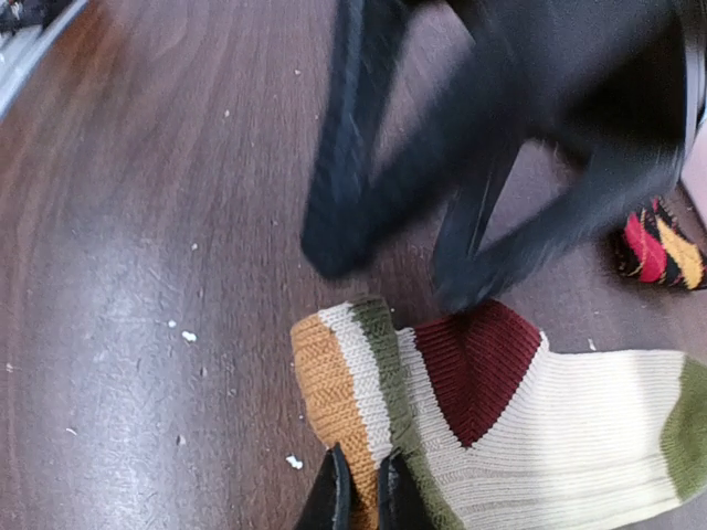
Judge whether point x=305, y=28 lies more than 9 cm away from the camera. yes
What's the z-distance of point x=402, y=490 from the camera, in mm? Estimated at 68 mm.
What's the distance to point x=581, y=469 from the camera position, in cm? 11.3 cm or so.
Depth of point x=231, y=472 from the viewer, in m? It's 0.093 m away.
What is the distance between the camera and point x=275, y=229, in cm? Estimated at 13.2 cm.
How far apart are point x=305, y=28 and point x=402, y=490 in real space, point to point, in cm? About 23.9 cm.
